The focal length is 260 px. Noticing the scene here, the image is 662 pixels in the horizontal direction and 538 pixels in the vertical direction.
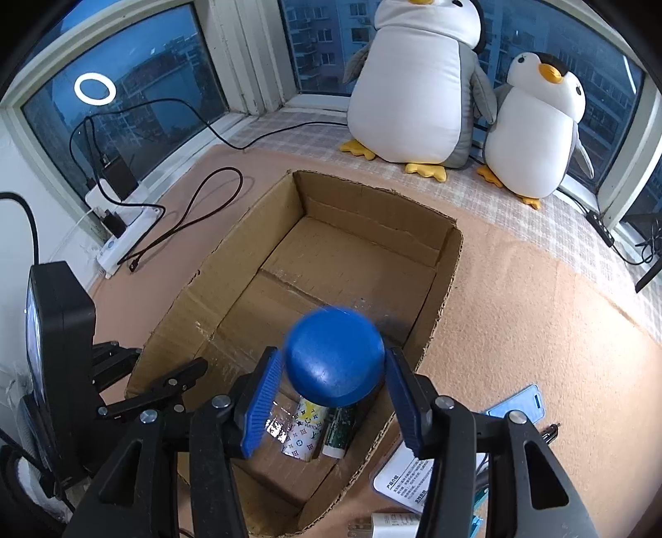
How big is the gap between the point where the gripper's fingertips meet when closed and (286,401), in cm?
8.9

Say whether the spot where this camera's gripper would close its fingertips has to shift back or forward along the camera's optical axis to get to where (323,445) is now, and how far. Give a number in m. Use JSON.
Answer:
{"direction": "forward", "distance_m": 0.027}

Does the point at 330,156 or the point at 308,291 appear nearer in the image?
the point at 308,291

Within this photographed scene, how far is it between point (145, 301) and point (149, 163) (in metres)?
0.297

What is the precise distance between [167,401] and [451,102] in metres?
0.403

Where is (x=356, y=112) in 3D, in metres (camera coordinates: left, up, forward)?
(-0.032, 0.238, 0.286)

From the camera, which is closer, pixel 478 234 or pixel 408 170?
pixel 478 234

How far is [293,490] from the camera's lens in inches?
6.05

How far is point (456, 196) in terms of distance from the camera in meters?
0.282

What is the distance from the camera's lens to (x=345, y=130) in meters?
0.381

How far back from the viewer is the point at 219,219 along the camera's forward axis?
0.303 metres

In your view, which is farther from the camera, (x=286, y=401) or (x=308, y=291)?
(x=308, y=291)

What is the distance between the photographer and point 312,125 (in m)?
0.404

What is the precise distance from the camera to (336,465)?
0.522 feet

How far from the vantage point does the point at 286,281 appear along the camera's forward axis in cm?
24.0

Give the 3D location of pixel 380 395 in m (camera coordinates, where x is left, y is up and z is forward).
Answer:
(-0.036, -0.079, 0.175)

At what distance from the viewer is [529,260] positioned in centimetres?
22.7

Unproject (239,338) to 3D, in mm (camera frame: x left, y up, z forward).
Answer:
(85, -46, 219)

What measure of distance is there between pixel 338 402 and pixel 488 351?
0.161 metres

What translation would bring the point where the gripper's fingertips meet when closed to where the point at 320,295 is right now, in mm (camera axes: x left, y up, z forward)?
(11, 30, 100)

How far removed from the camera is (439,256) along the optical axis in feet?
0.709

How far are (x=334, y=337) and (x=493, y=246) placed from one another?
0.229 meters

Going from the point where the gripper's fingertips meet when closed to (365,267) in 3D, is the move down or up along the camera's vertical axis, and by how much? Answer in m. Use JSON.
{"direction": "up", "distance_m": 0.055}

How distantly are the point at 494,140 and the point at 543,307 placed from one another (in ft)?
0.708

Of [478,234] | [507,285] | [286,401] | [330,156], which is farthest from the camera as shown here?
[330,156]

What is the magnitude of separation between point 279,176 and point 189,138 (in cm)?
27.6

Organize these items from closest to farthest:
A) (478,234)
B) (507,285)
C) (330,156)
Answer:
(507,285), (478,234), (330,156)
